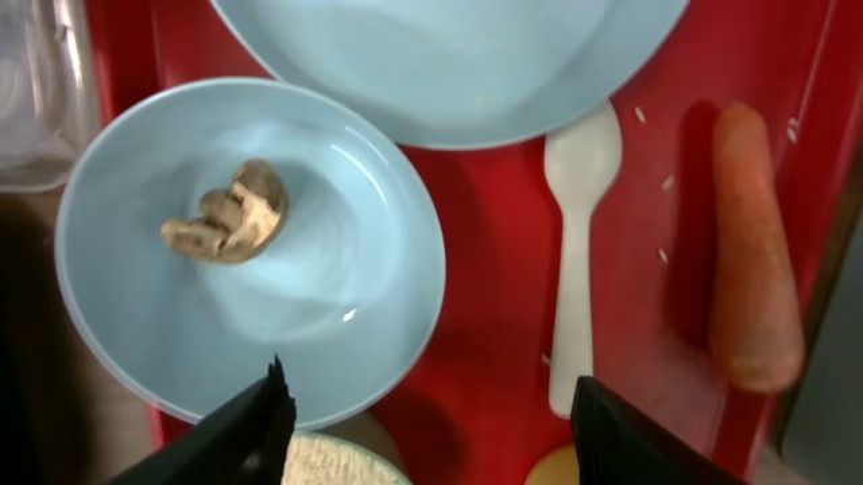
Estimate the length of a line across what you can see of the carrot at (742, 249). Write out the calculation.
Physical span ≈ 12.8 cm
Edge pixels: (722, 113), (764, 391)
Span in the image = sqrt((764 - 722)^2 + (391 - 113)^2) = 281 px
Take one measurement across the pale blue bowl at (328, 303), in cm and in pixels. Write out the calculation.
Physical span ≈ 11.6 cm
Edge pixels: (57, 238), (444, 266)
Span in the image = sqrt((444 - 57)^2 + (266 - 238)^2) = 388 px
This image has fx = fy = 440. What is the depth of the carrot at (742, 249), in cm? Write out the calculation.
Depth = focal length * physical span / span in the image = 440 * 12.8 / 281 = 20.0 cm
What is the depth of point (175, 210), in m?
0.156
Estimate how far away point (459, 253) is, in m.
0.194
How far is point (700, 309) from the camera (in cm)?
21.8
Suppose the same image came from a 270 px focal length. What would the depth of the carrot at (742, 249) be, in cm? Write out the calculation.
Depth = focal length * physical span / span in the image = 270 * 12.8 / 281 = 12.3 cm
